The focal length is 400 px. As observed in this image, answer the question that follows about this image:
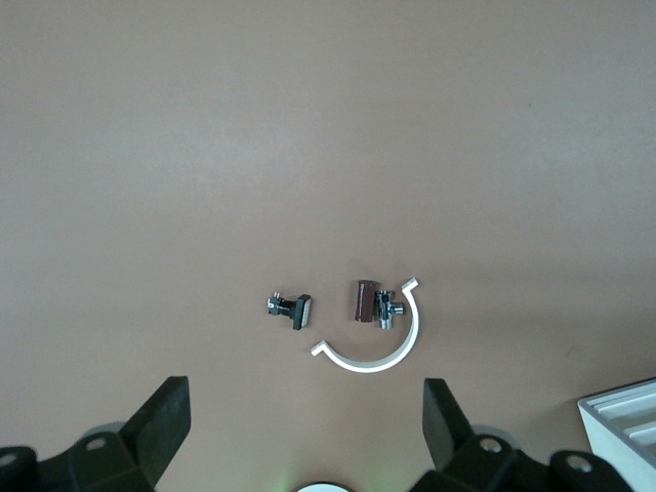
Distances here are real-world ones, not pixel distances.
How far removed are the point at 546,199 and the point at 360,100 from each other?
0.315 meters

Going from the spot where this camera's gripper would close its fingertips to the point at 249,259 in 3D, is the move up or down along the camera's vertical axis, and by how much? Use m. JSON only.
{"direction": "up", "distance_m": 0.047}

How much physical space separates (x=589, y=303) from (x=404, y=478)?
41.0 cm

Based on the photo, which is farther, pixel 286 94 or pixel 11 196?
pixel 11 196

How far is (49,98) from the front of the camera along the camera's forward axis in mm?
618

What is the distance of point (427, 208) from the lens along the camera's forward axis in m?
0.603

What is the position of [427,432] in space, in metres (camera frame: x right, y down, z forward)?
(0.035, 0.065, 0.142)

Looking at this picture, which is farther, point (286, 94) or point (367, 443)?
point (367, 443)

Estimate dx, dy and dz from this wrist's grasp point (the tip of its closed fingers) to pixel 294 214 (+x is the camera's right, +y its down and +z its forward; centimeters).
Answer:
(-4.6, -11.7, 45.3)

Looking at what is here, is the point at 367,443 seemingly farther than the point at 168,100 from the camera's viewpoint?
Yes

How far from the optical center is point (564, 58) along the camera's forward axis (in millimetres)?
564

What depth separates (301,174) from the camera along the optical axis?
1.997ft

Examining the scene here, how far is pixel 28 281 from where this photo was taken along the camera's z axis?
65.9cm

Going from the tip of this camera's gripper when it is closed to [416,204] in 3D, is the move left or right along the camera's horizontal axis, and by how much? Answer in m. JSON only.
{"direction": "right", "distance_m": 0.140}

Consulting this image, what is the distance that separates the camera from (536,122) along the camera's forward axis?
57.7 centimetres

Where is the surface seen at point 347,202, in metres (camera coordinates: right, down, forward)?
(0.026, -0.073, 0.610)

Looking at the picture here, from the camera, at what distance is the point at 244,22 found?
586 mm

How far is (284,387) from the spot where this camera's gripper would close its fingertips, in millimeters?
521

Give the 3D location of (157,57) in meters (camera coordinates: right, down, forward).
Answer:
(-0.265, -0.293, 0.600)

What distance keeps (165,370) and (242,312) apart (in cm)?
17.0

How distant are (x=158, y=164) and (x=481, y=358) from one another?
23.36 inches

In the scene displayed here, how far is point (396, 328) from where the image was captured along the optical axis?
629 mm

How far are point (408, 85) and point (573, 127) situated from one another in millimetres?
248

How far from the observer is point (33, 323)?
66.8 centimetres

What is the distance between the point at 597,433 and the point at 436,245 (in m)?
0.361
